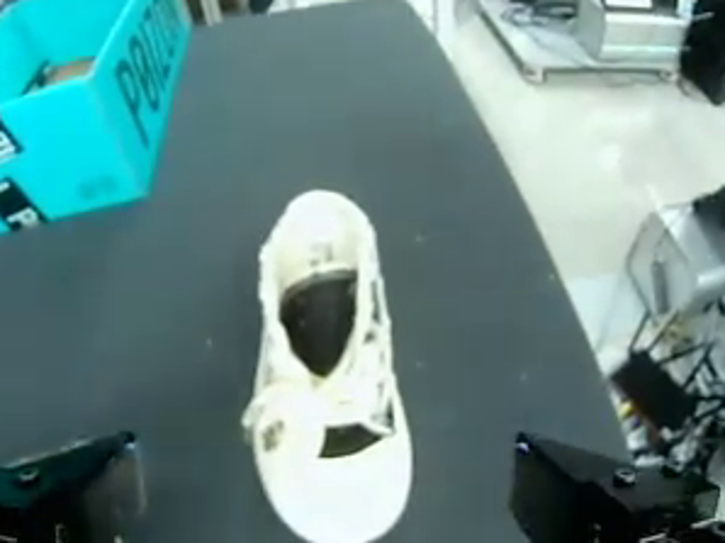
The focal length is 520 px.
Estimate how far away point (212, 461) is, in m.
0.341
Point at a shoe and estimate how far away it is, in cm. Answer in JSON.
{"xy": [322, 420], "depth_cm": 28.1}
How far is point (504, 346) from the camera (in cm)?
37.0
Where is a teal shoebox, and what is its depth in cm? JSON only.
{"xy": [42, 127], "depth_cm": 42.3}
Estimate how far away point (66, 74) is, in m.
0.737
